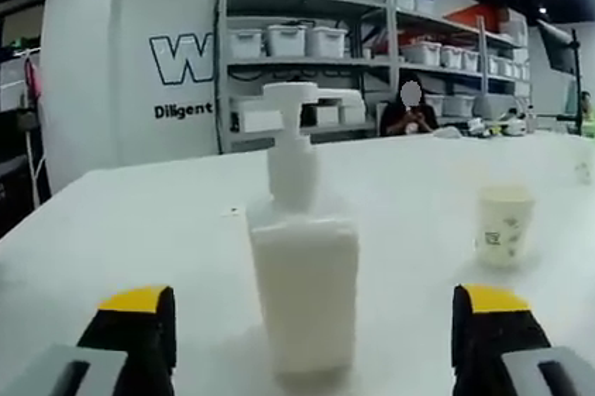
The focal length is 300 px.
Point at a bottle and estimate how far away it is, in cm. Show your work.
Position in the image: (303, 237)
Endpoints: (250, 234), (351, 220)
Apparent size = sqrt((351 - 250)^2 + (234 - 220)^2) = 102 px
Actual size ≈ 5.3 cm
Distance = focal length * actual size / apparent size = 300 * 5.3 / 102 = 15.6 cm
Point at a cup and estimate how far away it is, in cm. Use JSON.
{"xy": [504, 205], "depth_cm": 26.0}
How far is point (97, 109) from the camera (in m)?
2.080
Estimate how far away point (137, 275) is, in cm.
29.9
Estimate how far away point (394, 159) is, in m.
0.889
